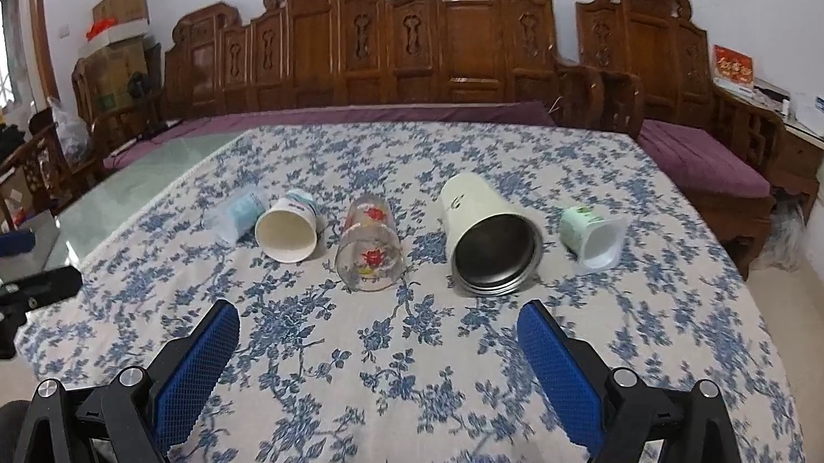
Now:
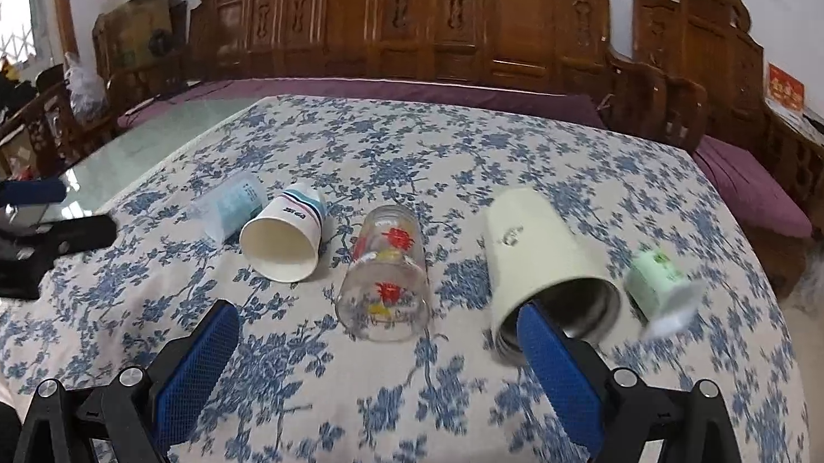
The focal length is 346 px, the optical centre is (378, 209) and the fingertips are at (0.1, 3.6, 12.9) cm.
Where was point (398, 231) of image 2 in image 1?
[375, 210]
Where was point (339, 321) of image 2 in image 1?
[337, 282]
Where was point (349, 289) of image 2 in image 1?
[342, 259]
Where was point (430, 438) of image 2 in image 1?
[415, 349]
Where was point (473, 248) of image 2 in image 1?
[435, 224]
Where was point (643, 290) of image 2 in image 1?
[573, 236]
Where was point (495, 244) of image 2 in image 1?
[446, 212]
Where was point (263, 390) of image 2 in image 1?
[285, 336]
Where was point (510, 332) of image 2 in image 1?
[464, 270]
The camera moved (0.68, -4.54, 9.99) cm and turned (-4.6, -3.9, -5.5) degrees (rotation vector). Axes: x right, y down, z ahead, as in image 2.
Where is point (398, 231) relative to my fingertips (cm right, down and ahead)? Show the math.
In image 1: (375, 210)
Lens distortion: small
Corrected for the turn = (375, 210) rotated by (4.6, 3.9, 5.5) degrees = (400, 183)
Parallax in y = 183 - 231 = -48 px
Pixels from centre = 183 - 209 = -26 px
Depth = (focal length * move down - pixels from centre * move ahead) / parallax = (346 * (-4.54) - (-26) * 9.99) / (-48) = (-1570.84 - (-259.74)) / (-48) = -1311.1 / (-48) = 27.3 cm
Right of the camera = (x - centre x) * depth / focal length = (398 - 378) * 27.3 / 346 = 1.6 cm
Down from the camera = (y - centre y) * depth / focal length = (231 - 209) * 27.3 / 346 = 1.7 cm
Offset = (right, down, depth) - fingertips = (1.6, 1.7, 27.3) - (0.1, 3.6, 12.9) = (1.5, -1.9, 14.4) cm
Is that point where the fingertips would close? no
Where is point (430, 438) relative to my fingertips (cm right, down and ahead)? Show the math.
In image 1: (415, 349)
Lens distortion: too large to triangulate
Depth by eye: about 18.3 cm
Right of the camera: about 3.4 cm
Down from the camera: about 14.7 cm
Offset = (right, down, depth) - fingertips = (3.4, 14.7, 18.3) - (0.1, 3.6, 12.9) = (3.3, 11.1, 5.4) cm
Is that point where the fingertips would close? no
